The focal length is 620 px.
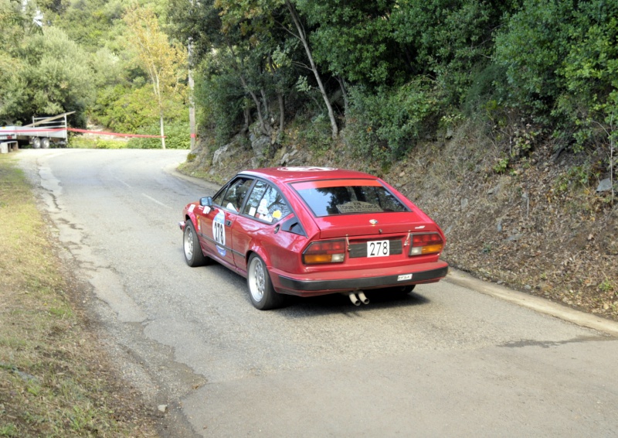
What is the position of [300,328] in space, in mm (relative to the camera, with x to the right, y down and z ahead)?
(-89, 1095, 6215)

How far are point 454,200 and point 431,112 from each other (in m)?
2.93

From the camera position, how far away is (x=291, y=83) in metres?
20.7

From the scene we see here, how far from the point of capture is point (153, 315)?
677cm

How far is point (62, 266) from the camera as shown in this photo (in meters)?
8.96

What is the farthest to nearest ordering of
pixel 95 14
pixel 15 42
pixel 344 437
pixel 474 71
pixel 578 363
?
pixel 95 14 > pixel 15 42 > pixel 474 71 > pixel 578 363 > pixel 344 437

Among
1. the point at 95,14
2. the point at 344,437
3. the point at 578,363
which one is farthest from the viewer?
the point at 95,14

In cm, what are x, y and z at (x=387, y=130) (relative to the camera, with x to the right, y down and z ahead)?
(177, -200, 1399)

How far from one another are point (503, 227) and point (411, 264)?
3.44m

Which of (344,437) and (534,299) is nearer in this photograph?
(344,437)

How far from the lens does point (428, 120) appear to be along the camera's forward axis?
13703 mm

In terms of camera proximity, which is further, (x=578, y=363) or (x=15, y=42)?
(x=15, y=42)

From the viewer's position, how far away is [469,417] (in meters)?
4.21

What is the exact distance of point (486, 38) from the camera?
12.9 meters

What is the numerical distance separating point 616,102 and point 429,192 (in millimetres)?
4773

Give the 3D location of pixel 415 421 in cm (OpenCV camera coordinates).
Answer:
(72, 136, 418)

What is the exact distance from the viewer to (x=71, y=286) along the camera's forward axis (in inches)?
310

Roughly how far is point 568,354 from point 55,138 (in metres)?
43.8

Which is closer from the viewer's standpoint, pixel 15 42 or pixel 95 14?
pixel 15 42

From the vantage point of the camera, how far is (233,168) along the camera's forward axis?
74.8 ft

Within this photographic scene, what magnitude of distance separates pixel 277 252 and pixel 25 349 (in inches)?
101

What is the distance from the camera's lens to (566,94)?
9.23 metres

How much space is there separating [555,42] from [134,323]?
7.08 m
